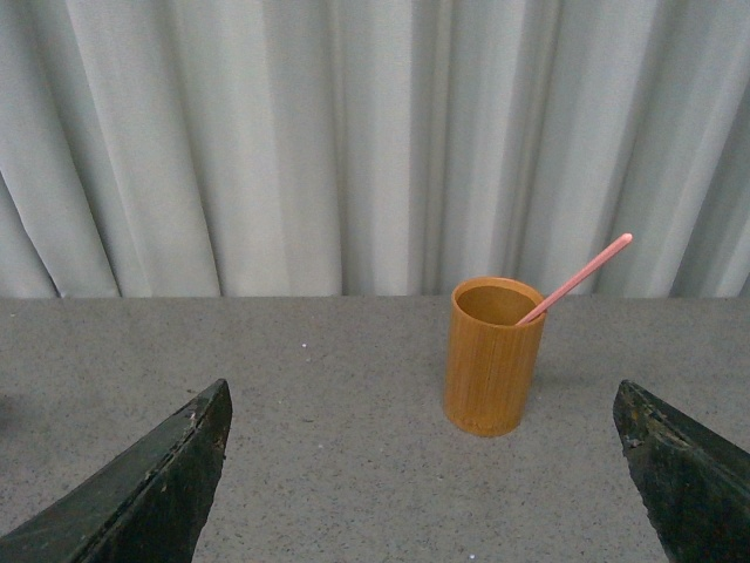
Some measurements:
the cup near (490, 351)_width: 0.076 m.
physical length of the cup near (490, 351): 0.147 m.
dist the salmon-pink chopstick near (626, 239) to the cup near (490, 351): 0.133 m.
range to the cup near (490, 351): 0.386 m.
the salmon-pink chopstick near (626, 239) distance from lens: 0.326 m.
